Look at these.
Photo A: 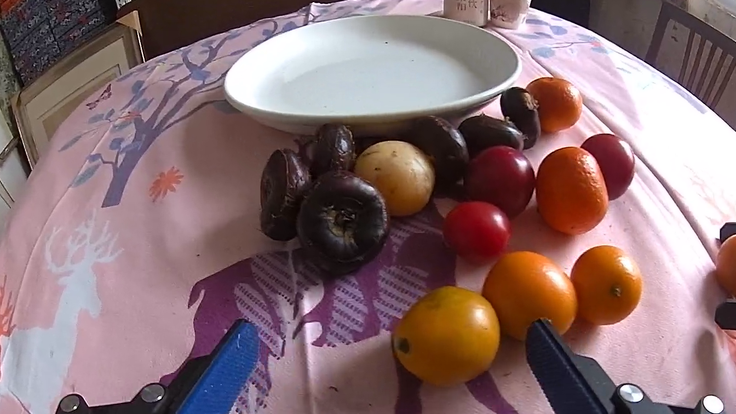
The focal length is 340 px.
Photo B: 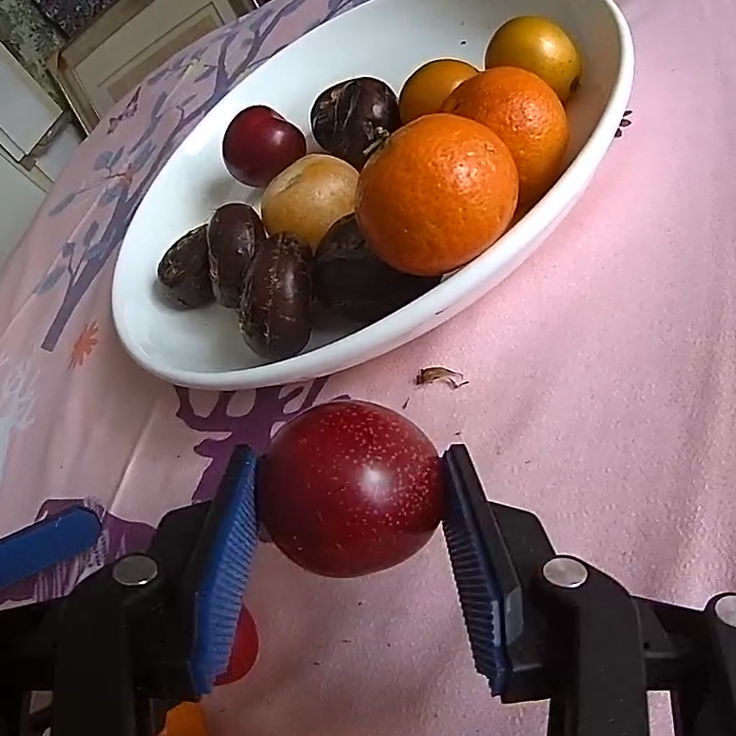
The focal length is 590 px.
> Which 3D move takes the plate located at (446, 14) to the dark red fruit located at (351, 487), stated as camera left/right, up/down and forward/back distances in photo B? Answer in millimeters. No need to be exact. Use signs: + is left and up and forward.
[+51, -196, -183]
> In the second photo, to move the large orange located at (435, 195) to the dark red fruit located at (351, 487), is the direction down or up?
down
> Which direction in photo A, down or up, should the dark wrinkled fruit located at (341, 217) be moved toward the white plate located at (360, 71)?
up
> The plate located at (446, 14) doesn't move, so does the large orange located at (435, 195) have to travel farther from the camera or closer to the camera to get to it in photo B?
farther
